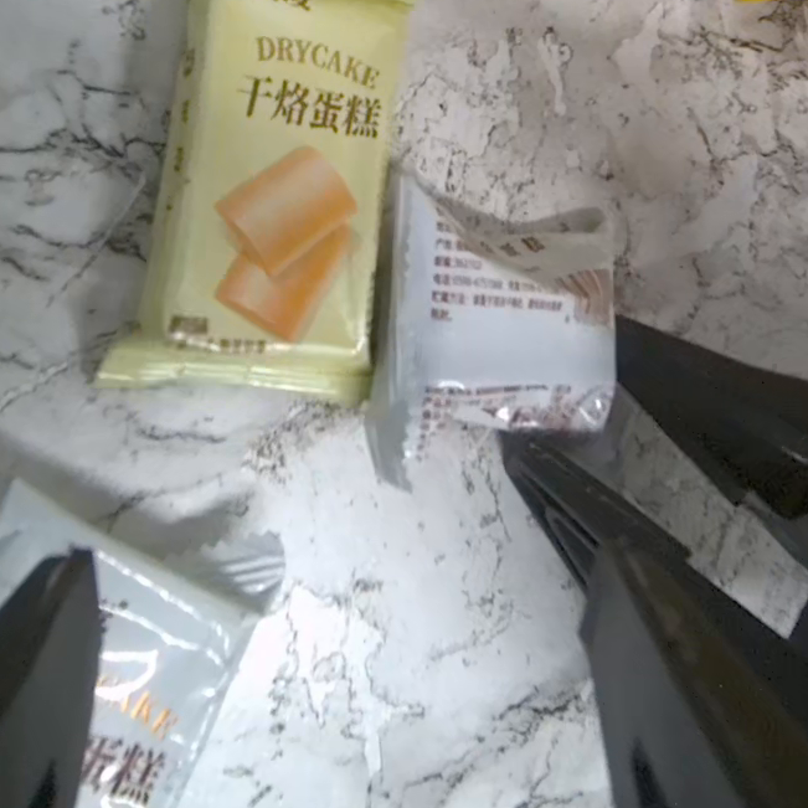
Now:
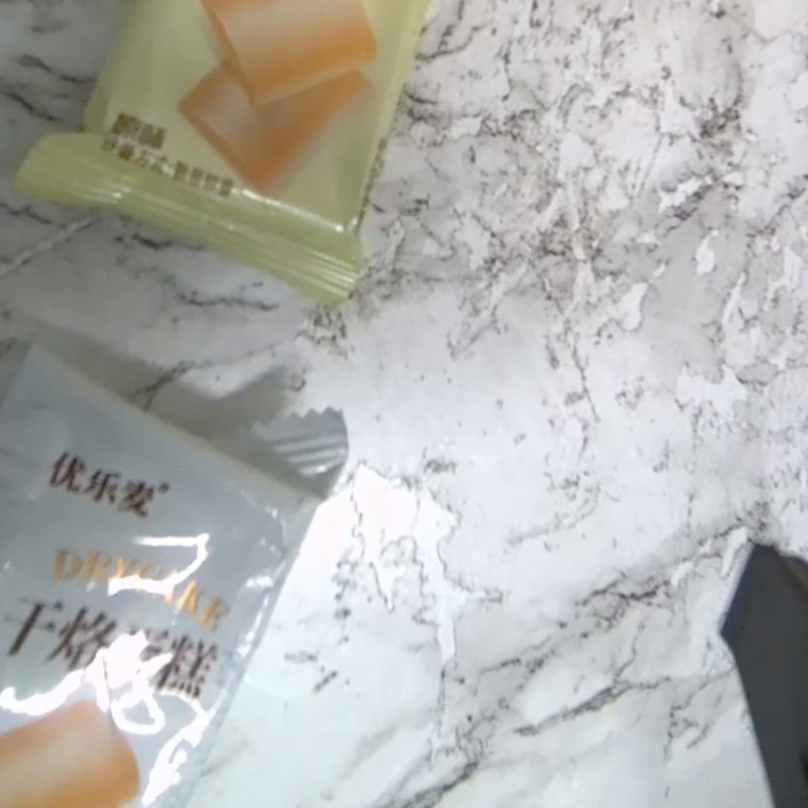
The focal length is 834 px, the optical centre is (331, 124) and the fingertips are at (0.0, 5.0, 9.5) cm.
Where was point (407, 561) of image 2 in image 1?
[337, 676]
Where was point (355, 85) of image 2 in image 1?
[344, 235]
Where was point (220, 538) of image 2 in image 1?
[170, 652]
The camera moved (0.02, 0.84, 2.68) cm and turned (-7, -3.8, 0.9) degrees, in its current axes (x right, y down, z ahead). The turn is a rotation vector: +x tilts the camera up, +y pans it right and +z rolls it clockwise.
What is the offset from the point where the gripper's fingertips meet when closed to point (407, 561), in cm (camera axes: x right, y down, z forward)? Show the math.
Same point in image 1: (337, 676)
Lens distortion: small, but non-square pixels can throw off triangulation
Estimated depth ~ 15.5 cm
Right of the camera ~ 1.4 cm
Down from the camera ~ 7.6 cm
From the fingertips = (right, down, depth) - fingertips = (1.4, 7.6, 15.5) - (0.0, 5.0, 9.5) = (1.4, 2.6, 6.0) cm
Is that point where the fingertips would close? no
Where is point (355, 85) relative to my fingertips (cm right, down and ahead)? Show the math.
Same point in image 1: (344, 235)
Lens distortion: small, but non-square pixels can throw off triangulation
Estimated depth ~ 12.5 cm
Right of the camera = (x - centre x) * depth / focal length = (355 - 331) * 12.5 / 834 = 0.4 cm
Down from the camera = (y - centre y) * depth / focal length = (85 - 124) * 12.5 / 834 = -0.6 cm
From the fingertips = (right, down, depth) - fingertips = (0.4, -0.6, 12.5) - (0.0, 5.0, 9.5) = (0.4, -5.6, 3.0) cm
Is that point where the fingertips would close? no
